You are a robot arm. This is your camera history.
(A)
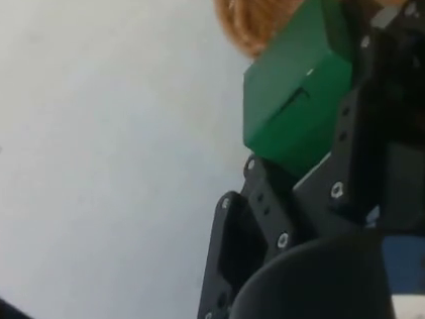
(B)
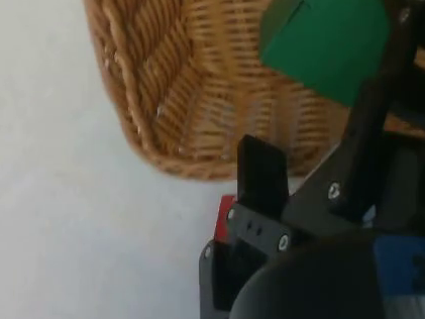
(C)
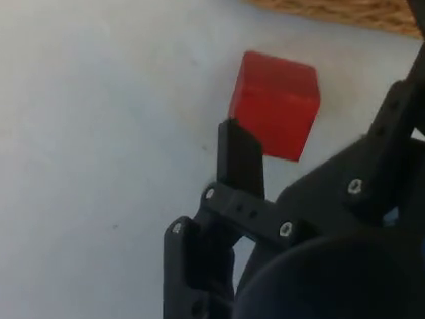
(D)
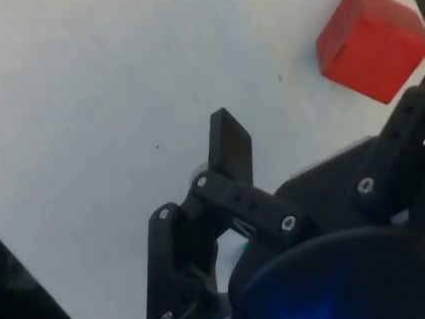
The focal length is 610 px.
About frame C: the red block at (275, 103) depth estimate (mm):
373
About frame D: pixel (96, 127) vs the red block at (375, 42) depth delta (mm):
111
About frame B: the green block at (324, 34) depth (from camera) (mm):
257
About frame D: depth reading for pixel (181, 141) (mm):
477
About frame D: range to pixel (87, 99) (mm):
458
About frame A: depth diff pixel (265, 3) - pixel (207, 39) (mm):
-72
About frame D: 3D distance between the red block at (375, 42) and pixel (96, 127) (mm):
221
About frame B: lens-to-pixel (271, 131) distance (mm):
322
